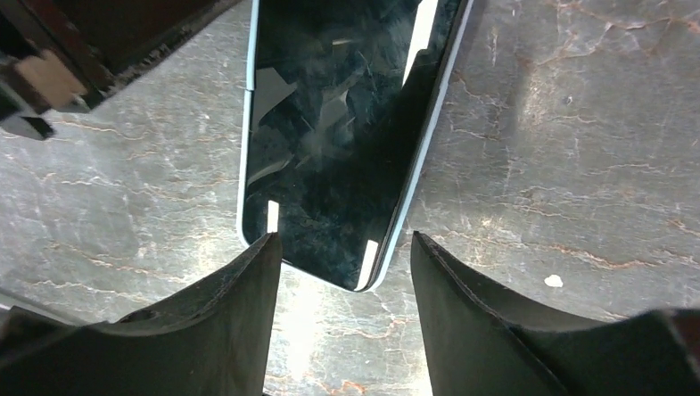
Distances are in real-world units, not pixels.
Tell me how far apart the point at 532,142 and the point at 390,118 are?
0.055 metres

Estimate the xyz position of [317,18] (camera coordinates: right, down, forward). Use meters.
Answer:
(-0.012, -0.067, 0.143)

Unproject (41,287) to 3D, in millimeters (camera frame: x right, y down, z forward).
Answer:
(-228, 66, 282)

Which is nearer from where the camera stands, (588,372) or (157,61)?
(588,372)

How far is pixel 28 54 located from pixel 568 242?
0.182 metres

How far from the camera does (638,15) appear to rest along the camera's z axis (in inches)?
4.76

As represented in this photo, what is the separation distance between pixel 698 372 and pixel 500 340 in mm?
32

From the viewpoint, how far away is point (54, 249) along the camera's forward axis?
0.258 m

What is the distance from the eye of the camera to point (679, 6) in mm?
117

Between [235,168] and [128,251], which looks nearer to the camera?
[235,168]

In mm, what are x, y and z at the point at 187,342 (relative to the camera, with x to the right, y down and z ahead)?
(-27, 24, 64)

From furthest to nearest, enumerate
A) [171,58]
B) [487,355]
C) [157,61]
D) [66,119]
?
[66,119] → [171,58] → [157,61] → [487,355]

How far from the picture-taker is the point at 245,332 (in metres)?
0.098

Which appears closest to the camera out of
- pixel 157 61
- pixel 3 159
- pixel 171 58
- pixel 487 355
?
pixel 487 355

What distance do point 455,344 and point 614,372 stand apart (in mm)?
51

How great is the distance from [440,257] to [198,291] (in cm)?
6.7

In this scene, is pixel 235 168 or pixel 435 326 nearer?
pixel 435 326

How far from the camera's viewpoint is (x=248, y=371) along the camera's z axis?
100mm

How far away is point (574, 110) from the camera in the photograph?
137 mm

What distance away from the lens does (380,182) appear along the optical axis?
0.164m

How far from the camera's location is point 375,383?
0.736ft

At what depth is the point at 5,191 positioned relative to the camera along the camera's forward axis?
24.6 cm
